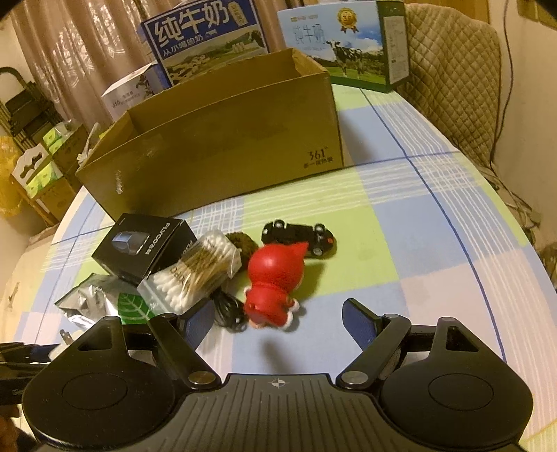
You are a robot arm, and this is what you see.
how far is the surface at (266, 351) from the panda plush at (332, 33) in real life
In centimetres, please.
Not visible
